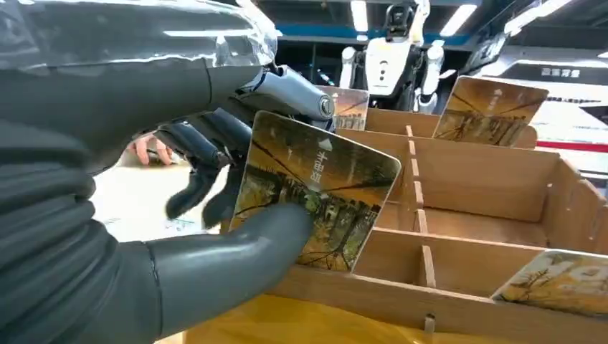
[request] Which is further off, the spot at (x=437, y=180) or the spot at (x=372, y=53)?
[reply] The spot at (x=372, y=53).
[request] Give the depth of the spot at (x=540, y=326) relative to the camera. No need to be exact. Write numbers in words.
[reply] Eleven centimetres.
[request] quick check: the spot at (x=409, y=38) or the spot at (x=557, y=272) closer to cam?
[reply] The spot at (x=557, y=272).
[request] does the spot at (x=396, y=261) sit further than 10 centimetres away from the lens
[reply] Yes.
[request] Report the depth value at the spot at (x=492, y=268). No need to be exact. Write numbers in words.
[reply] Fourteen centimetres.
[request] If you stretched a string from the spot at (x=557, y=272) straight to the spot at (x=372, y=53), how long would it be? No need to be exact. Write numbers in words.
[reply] Two hundred sixteen centimetres.
